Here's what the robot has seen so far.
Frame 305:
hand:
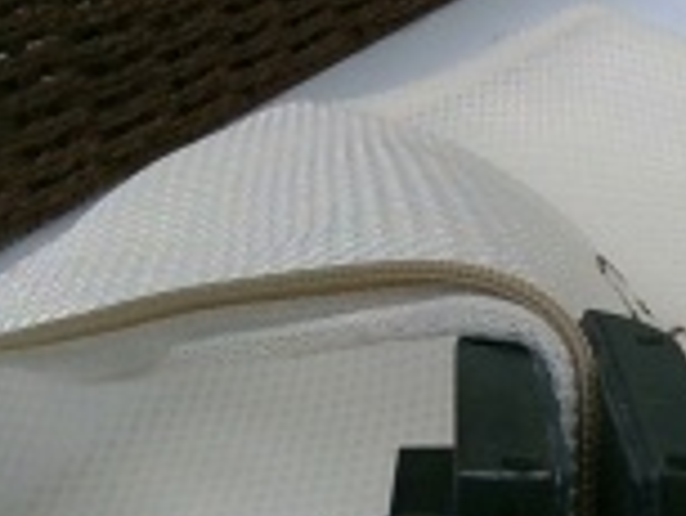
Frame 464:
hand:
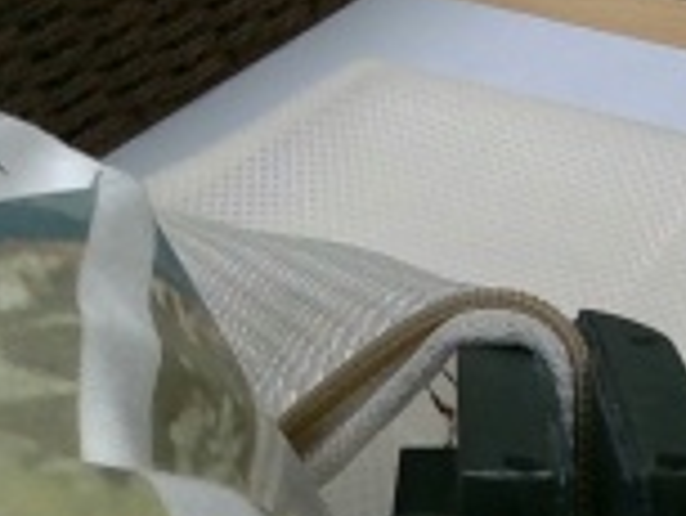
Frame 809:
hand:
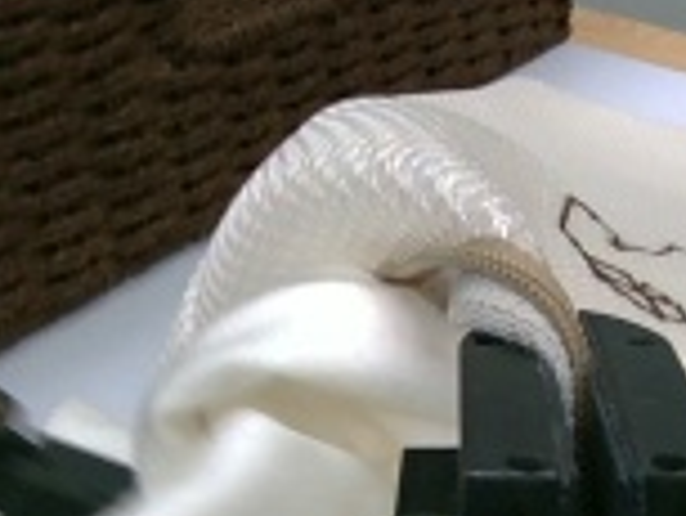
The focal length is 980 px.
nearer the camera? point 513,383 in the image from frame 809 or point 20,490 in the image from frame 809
point 513,383 in the image from frame 809
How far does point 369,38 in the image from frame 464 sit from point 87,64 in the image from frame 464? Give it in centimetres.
12.1 cm
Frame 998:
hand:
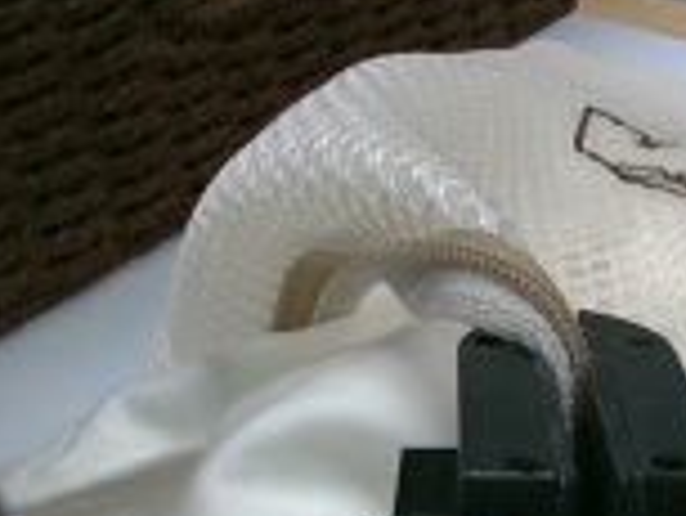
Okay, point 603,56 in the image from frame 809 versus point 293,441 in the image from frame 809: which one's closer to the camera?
point 293,441 in the image from frame 809
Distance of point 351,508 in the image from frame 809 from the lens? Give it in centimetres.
11.6 cm
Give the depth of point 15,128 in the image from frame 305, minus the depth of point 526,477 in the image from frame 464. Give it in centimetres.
21.8 cm
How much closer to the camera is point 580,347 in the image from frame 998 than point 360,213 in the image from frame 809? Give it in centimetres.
2.9 cm
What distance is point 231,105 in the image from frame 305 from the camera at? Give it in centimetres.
34.4 cm
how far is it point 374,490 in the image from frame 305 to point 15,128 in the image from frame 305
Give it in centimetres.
15.4 cm
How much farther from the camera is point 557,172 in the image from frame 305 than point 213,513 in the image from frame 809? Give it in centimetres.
18.7 cm
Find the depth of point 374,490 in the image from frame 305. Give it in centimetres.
21.8 cm
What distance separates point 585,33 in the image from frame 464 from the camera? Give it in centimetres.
39.9 cm
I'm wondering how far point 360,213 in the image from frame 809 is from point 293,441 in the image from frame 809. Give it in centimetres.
3.0 cm
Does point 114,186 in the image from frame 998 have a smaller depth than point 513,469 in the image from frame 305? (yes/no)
no
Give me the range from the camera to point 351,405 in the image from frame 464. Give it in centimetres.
12.1 cm
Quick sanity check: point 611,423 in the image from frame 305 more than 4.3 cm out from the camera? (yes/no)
yes
